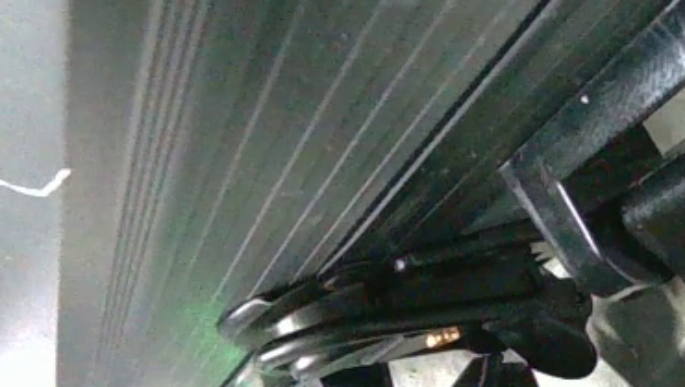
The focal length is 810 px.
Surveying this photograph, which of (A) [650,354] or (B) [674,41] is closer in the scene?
(B) [674,41]

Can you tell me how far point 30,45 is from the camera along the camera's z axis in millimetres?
47

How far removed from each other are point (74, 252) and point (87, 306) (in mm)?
17

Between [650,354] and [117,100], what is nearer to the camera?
[117,100]

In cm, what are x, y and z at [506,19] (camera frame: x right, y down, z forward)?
(1.1, -1.2, 5.5)

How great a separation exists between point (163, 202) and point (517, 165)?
3.5cm

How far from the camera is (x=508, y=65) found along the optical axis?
0.061 meters

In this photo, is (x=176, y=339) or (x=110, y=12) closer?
(x=110, y=12)

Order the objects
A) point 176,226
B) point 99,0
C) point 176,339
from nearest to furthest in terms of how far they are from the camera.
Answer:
point 99,0 → point 176,226 → point 176,339

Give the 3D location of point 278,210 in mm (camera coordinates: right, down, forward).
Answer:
(-5, 2, 77)

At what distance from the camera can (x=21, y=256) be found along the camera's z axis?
0.249 ft

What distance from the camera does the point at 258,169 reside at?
0.222ft

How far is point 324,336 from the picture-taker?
0.348 ft

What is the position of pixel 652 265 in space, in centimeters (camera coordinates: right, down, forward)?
(3.2, 0.7, 7.9)

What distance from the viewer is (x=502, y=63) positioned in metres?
0.061

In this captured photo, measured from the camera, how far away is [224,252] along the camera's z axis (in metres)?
0.085

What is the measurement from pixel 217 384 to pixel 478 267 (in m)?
0.065

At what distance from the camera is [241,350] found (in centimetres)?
13.2

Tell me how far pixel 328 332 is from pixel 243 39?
0.204 feet

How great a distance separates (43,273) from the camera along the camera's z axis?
3.06 inches

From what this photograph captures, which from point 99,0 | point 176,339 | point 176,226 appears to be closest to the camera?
point 99,0
